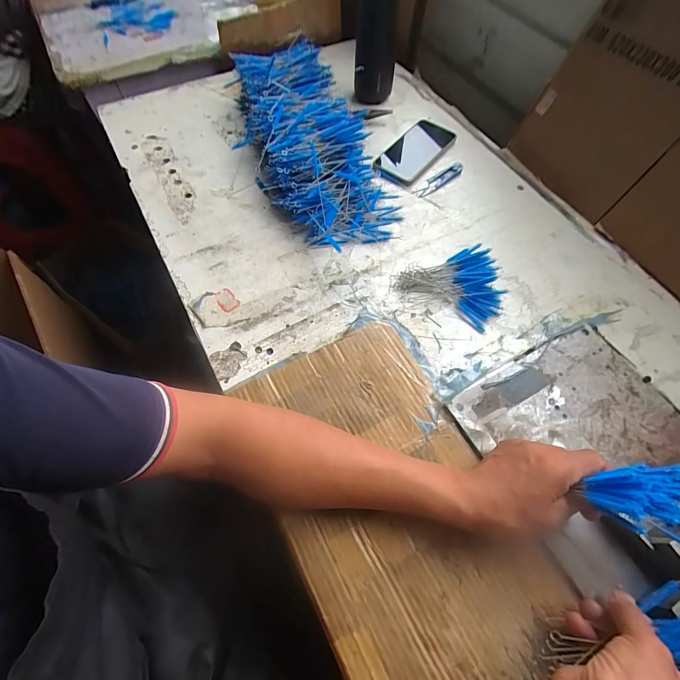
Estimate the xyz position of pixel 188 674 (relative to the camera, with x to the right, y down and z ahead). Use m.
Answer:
(-0.144, 0.317, 0.341)

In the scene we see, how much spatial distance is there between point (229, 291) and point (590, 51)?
63.9 centimetres

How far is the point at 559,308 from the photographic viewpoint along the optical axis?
492mm

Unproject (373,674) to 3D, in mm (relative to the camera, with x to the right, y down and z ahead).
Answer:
(28, 282, 304)

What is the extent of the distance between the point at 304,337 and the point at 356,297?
0.302ft

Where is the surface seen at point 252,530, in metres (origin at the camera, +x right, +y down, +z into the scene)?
(-0.109, 0.238, 0.448)

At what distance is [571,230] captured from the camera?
56.9 centimetres

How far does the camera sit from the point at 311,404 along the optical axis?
0.416m

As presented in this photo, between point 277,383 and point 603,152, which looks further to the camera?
point 603,152

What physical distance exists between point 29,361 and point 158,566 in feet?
0.930

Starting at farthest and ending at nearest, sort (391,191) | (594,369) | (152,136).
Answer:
1. (152,136)
2. (391,191)
3. (594,369)

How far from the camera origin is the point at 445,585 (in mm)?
332

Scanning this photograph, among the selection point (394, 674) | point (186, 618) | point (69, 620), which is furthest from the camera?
point (186, 618)

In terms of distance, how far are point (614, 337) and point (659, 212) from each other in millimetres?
230

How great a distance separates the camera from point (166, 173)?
23.40 inches

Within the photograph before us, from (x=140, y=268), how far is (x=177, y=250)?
3.252 ft

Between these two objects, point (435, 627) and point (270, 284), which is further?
point (270, 284)

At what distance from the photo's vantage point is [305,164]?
20.36 inches

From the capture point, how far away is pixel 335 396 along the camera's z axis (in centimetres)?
42.1

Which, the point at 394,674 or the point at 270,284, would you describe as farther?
the point at 270,284

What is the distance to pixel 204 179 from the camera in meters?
0.590

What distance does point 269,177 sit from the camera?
55.8cm

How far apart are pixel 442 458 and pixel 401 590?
0.426 feet
